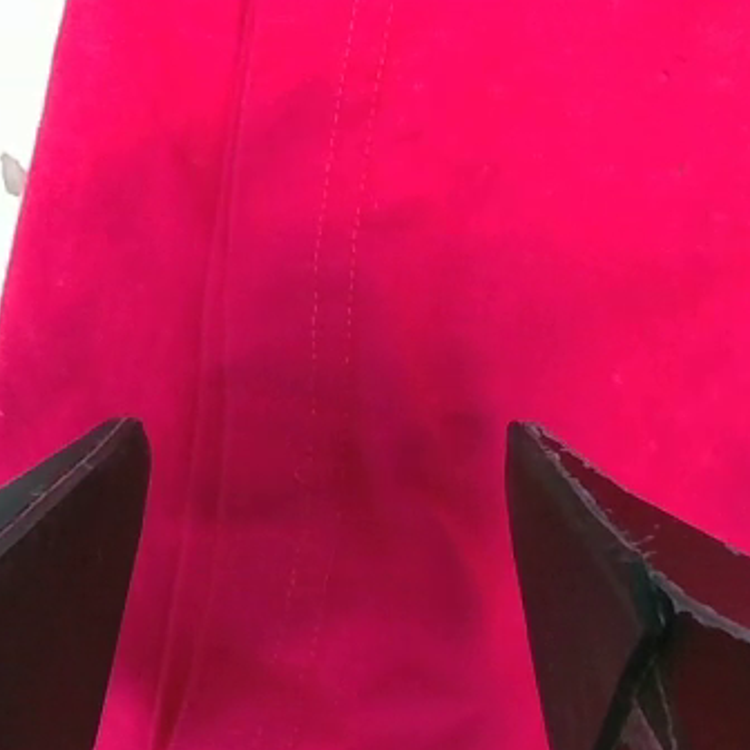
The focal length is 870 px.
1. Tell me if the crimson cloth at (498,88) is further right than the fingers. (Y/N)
Y
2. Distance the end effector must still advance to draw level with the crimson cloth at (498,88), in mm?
53 mm
